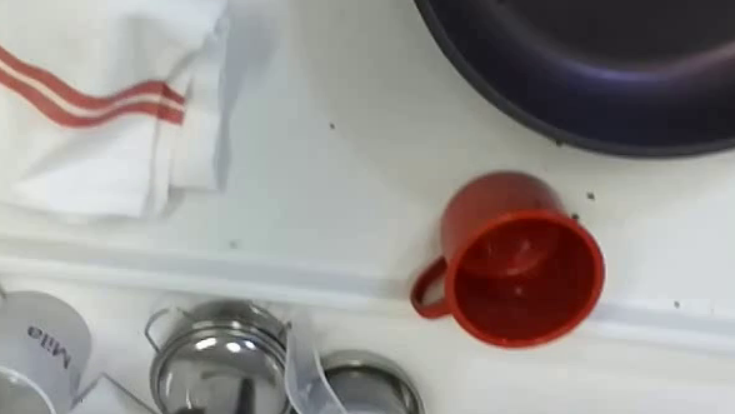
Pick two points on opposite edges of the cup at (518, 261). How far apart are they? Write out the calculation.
True size ~ 9.8 cm
Opposite edges: (486, 341), (549, 186)
Apparent size = sqrt((549 - 486)**2 + (341 - 186)**2) = 167 px
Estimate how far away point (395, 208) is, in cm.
59.1
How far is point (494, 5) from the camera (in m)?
0.519
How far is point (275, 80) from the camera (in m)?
0.554
